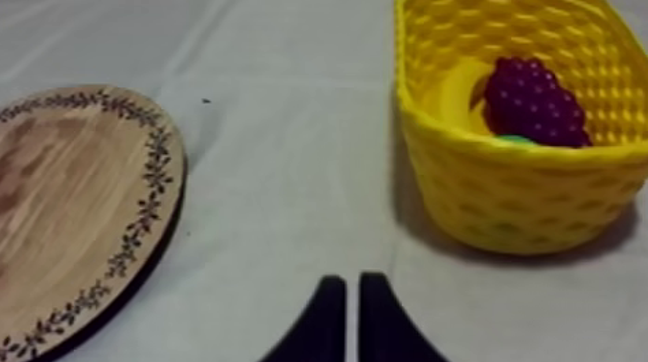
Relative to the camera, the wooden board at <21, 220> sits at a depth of 14.6 inches.
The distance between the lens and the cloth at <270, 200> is 14.7 inches.
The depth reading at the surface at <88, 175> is 15.6 inches.
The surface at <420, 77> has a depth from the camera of 15.9 inches.
